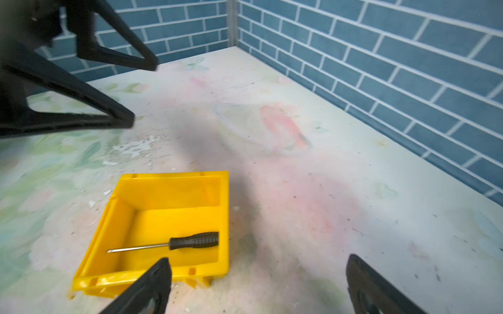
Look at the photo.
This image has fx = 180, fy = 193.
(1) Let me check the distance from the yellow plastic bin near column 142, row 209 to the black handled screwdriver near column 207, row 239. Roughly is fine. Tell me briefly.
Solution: Around 5 in, point to point.
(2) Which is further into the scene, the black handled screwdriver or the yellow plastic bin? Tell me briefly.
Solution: The yellow plastic bin, I'd say.
